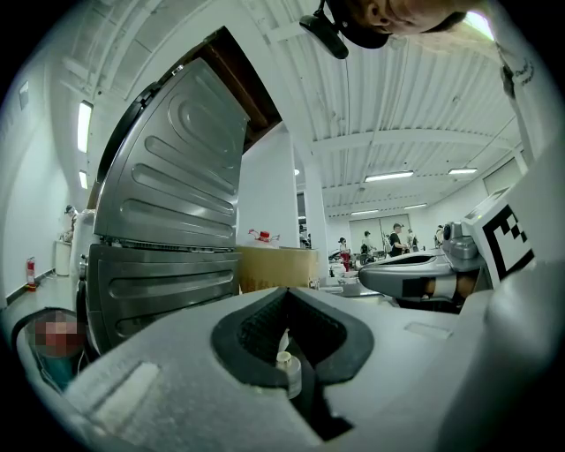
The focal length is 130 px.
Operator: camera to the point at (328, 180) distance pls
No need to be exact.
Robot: 329 centimetres from the camera.
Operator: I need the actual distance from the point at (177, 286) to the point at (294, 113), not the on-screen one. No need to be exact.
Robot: That's roughly 178 centimetres.
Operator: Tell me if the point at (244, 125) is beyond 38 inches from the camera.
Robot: No
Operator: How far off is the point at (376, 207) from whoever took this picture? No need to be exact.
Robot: Estimated at 418 centimetres.
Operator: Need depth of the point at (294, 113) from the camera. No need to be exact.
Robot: Roughly 126 centimetres from the viewpoint.
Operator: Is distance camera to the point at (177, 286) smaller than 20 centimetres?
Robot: No
